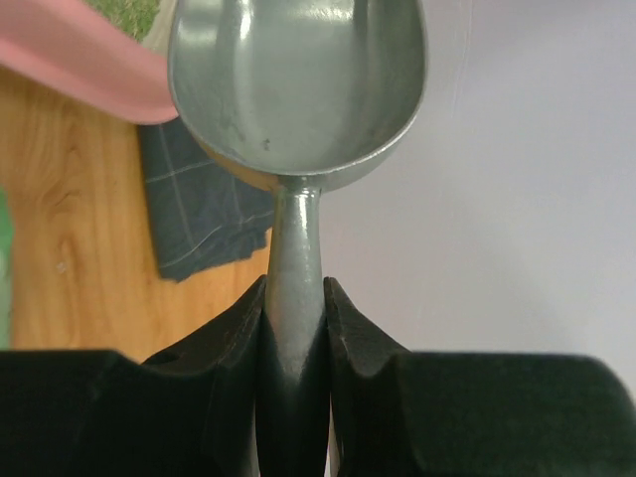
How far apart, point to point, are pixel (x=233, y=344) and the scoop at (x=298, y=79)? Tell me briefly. Going straight from pixel (x=233, y=344) to the scoop at (x=298, y=79) covers 11.0 cm.
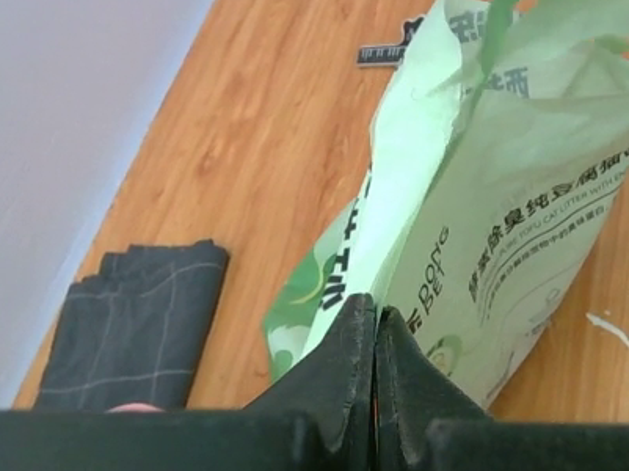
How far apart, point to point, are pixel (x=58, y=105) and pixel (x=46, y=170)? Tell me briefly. Going straight from pixel (x=58, y=105) to pixel (x=46, y=170) covers 8.0 cm.
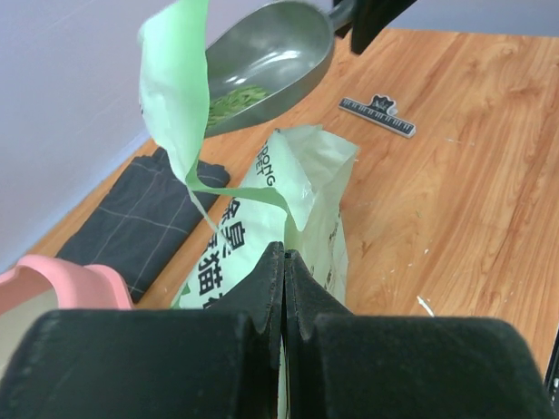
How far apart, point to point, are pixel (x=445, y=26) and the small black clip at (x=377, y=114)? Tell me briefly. Going straight from pixel (x=445, y=26) to the small black clip at (x=377, y=114) covers 31.2 cm.
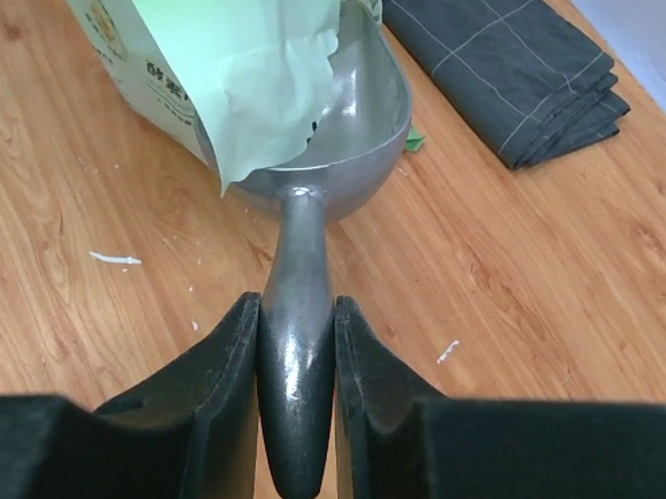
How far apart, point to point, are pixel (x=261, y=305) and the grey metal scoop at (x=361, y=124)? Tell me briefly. Going straight from pixel (x=261, y=305) to the grey metal scoop at (x=361, y=124) covers 11.1 cm.
